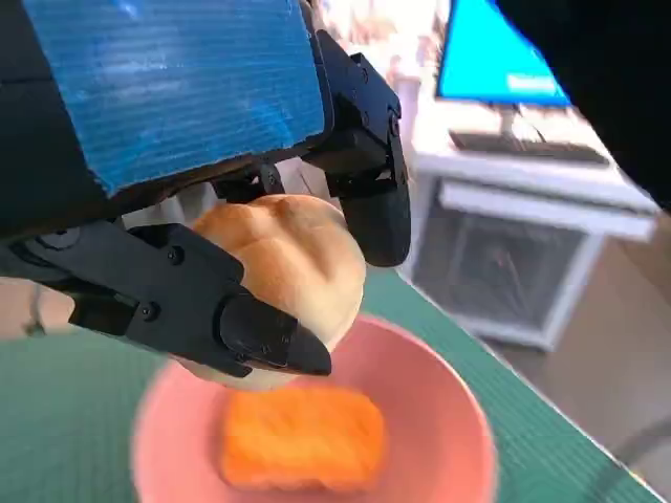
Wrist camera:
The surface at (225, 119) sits 64 millimetres from the camera.
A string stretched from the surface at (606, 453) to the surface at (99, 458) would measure 400 millimetres.
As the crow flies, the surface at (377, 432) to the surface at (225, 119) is 257 millimetres.
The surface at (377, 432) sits 274 millimetres from the camera.
